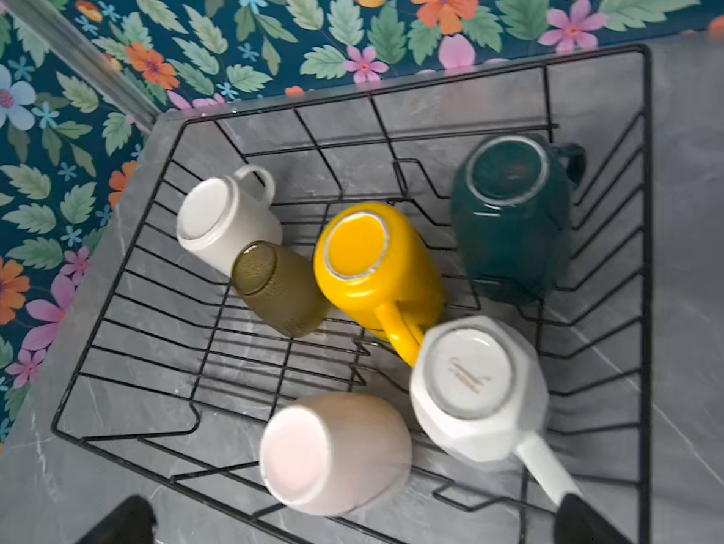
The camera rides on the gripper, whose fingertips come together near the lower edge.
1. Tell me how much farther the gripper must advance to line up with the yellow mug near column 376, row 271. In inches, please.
I'd say 7.3 inches.
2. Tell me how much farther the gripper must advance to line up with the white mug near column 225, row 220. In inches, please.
I'd say 12.6 inches.
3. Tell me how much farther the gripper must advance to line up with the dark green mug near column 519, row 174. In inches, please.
I'd say 7.0 inches.
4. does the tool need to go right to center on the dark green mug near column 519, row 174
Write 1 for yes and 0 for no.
1
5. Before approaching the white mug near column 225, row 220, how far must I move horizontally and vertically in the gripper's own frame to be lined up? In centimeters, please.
The gripper should go 11.4 centimeters left and 3.9 centimeters down.
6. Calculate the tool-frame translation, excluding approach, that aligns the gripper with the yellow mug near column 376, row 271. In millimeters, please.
You'd move 22 millimeters right and 28 millimeters down.
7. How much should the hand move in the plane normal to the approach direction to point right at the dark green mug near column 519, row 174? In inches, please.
Go 4.0 inches right and 1.3 inches up.
